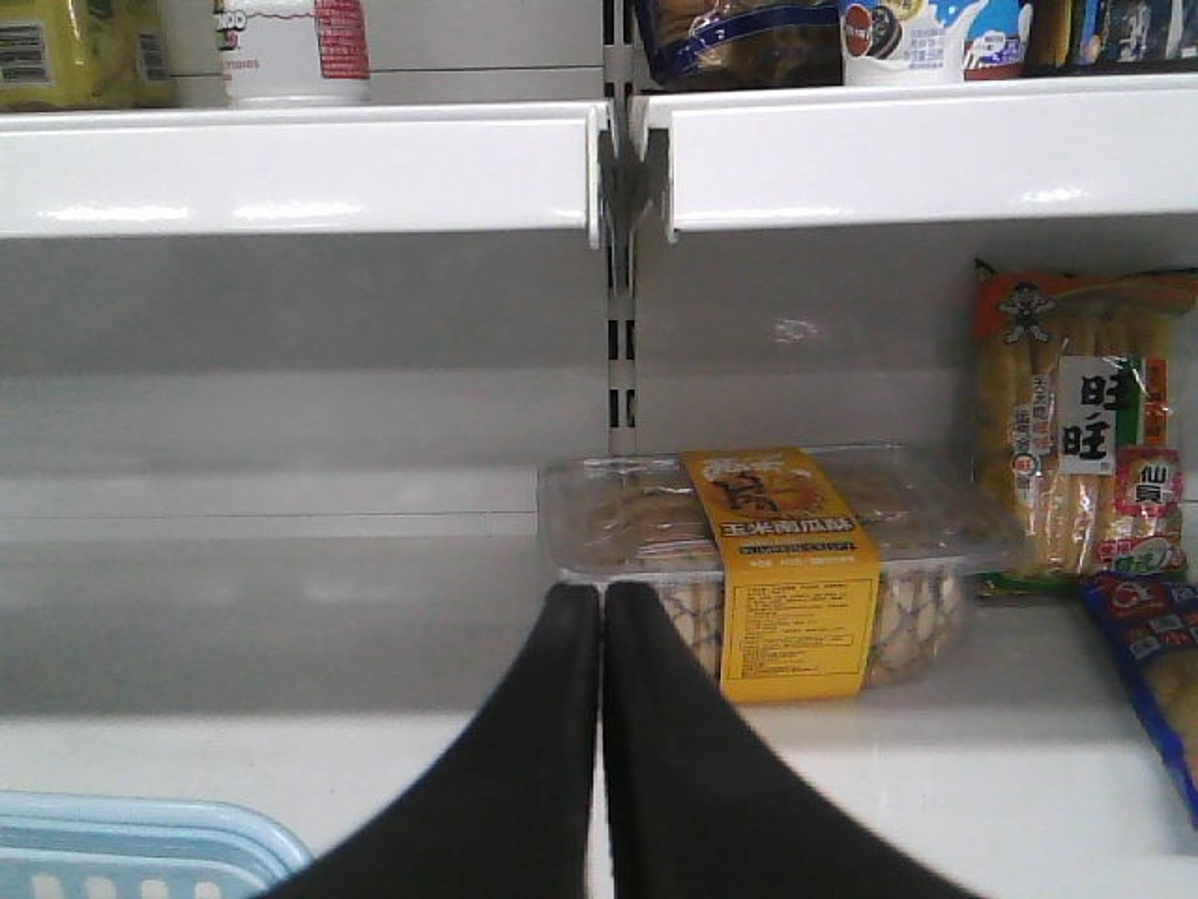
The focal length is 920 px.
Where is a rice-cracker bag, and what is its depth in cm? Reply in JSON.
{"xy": [1086, 452], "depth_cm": 55.1}
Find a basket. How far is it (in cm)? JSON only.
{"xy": [131, 840], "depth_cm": 28.2}
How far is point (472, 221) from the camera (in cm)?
24.0
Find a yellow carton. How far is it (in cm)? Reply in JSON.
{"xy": [66, 45], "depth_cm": 44.9}
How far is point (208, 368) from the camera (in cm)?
63.8
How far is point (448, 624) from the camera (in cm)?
56.4
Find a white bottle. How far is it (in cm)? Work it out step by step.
Pixel: (291, 45)
Endpoints: (220, 54), (368, 51)
Size in the image = √((368 - 220)² + (54 - 51)²) = 148 px
True size ≈ 5.1 cm
Distance from the camera = focal length · true size / size in the image = 920 · 5.1 / 148 = 31.7 cm
